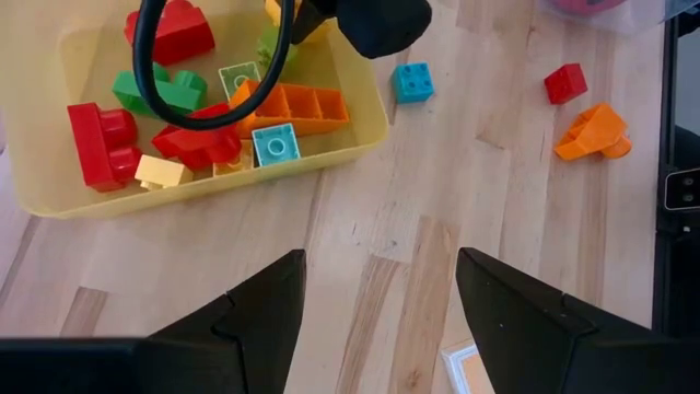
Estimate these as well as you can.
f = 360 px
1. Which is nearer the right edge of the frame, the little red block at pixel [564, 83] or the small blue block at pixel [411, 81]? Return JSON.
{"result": "the little red block"}
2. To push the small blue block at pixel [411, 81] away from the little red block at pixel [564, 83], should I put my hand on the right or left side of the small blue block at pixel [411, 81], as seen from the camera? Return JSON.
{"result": "right"}
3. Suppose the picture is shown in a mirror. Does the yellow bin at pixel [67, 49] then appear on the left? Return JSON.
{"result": "no"}
